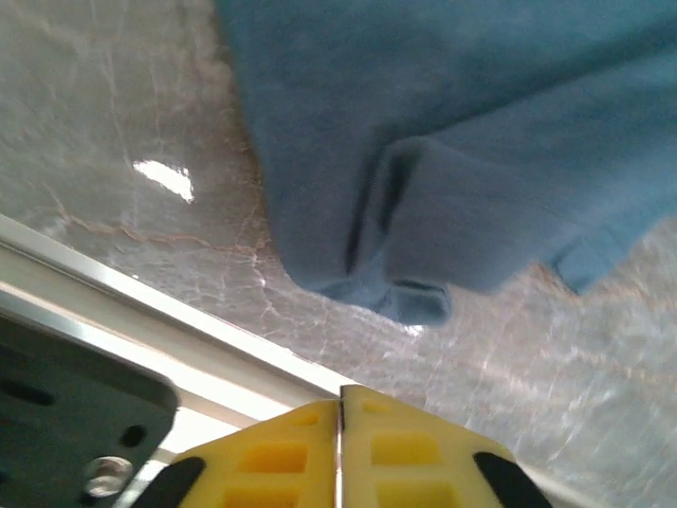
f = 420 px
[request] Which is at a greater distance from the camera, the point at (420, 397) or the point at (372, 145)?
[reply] The point at (420, 397)
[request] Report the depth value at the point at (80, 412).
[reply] About 13.5 cm
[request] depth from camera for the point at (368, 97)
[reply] About 10.6 cm
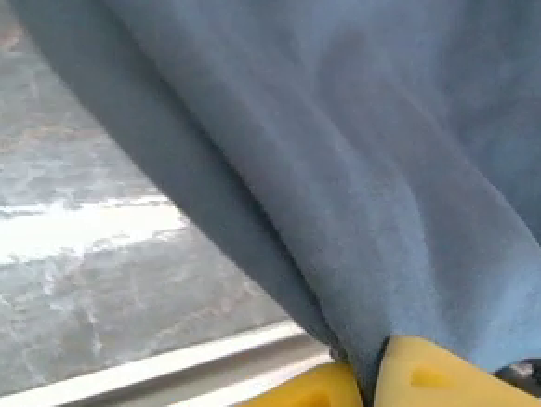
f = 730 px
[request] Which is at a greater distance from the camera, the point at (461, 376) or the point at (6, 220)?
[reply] The point at (6, 220)
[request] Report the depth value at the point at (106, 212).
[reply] About 26.0 cm
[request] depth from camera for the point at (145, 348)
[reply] About 28.8 cm
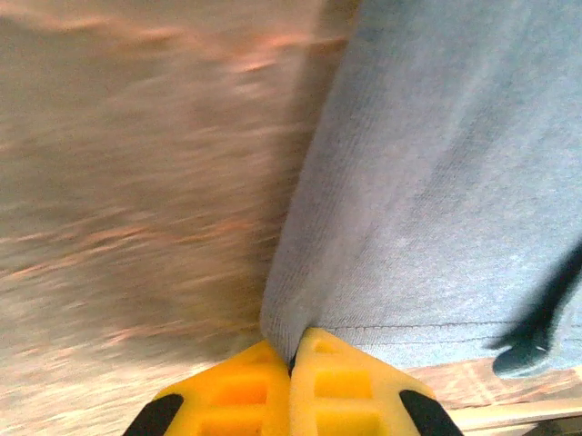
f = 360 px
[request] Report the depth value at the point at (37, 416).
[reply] About 9.1 cm
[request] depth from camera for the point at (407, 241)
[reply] About 8.1 cm
